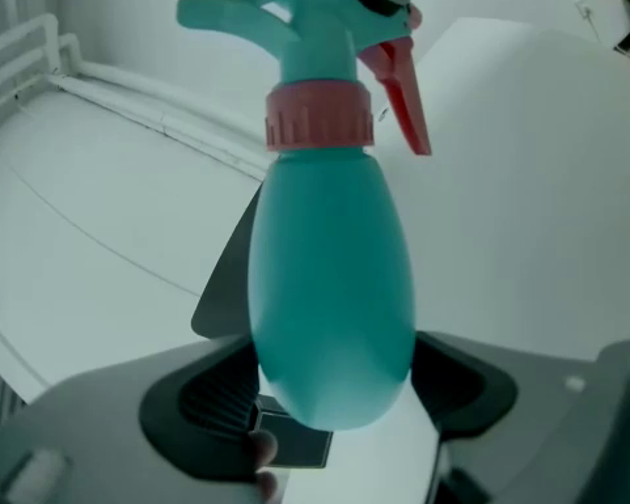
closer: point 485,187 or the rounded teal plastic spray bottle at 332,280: rounded teal plastic spray bottle at 332,280
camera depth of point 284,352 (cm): 6.4
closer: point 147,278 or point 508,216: point 508,216
